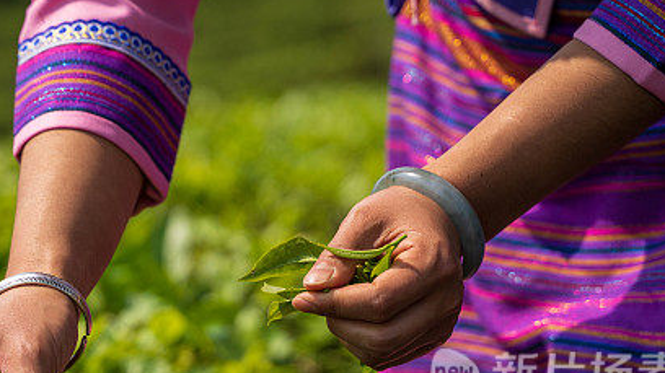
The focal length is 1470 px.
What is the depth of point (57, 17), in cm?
103.3
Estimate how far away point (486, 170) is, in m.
0.88
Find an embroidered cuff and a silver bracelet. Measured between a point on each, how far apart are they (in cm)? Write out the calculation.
Embroidered cuff: at (103, 93), depth ≈ 99.8 cm
Silver bracelet: at (449, 207), depth ≈ 86.5 cm
Difference across the image ≈ 22.6 cm
Depth difference = 99.8 − 86.5 = 13.3 cm
Total distance = √(difference across the image² + depth difference²) = √(22.6² + 13.3²) = 26.2 cm
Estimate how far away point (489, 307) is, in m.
1.09
